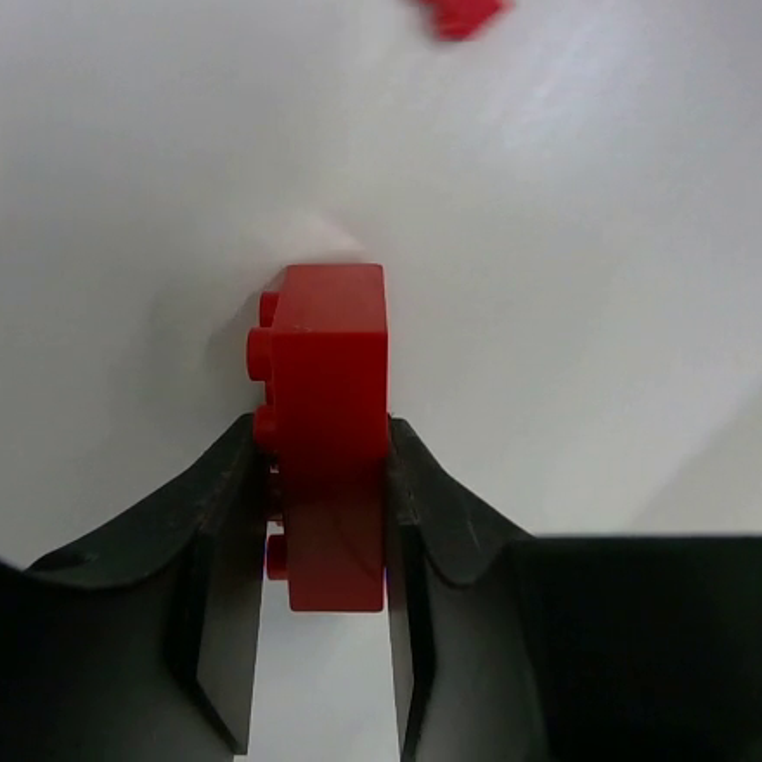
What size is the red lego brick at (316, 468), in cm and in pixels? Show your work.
Physical size ≈ 6.9 cm
Opposite edges: (316, 265), (316, 610)
Apparent size = 610 − 265 = 345 px
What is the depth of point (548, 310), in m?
0.154
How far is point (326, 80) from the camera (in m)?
0.122
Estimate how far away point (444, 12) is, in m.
0.118
